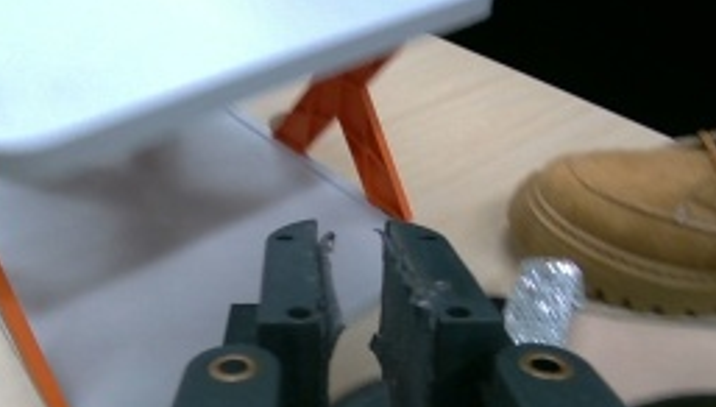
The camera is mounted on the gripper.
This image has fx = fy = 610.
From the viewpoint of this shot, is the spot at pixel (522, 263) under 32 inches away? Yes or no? yes
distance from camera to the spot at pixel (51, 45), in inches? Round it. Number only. 8
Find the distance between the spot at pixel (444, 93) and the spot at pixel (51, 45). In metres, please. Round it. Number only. 0.43
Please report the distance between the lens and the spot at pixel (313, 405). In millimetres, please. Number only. 77
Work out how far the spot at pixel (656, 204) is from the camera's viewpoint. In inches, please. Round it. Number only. 14
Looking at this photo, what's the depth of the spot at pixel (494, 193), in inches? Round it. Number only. 18
